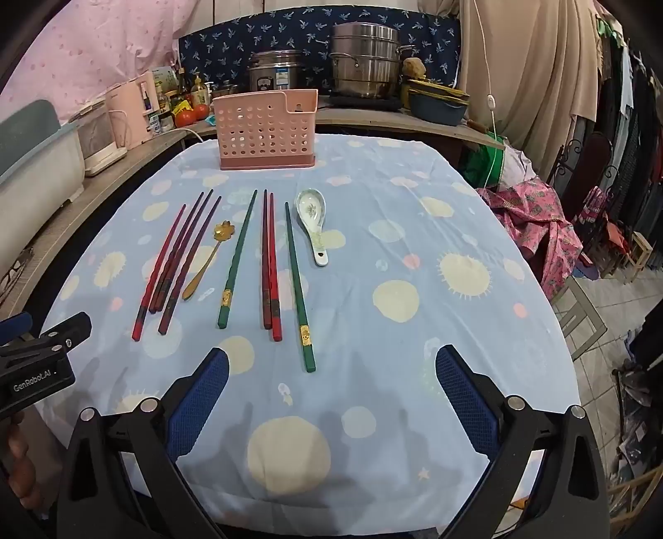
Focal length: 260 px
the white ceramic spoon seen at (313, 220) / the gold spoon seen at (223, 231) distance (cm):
11.3
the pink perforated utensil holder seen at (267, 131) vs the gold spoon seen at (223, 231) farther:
pink perforated utensil holder
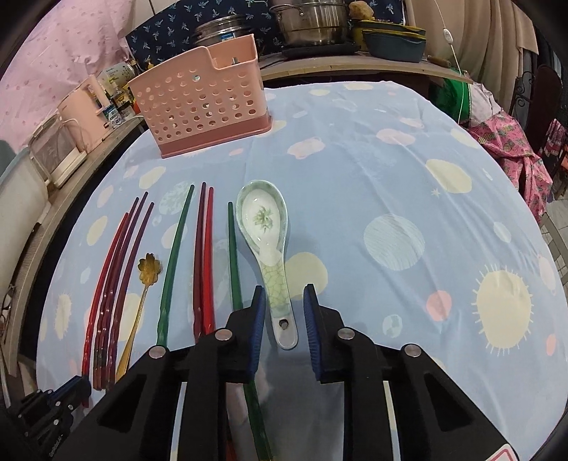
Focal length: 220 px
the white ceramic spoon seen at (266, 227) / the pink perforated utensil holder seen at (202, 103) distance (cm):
21.1
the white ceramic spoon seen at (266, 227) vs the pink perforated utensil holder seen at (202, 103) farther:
pink perforated utensil holder
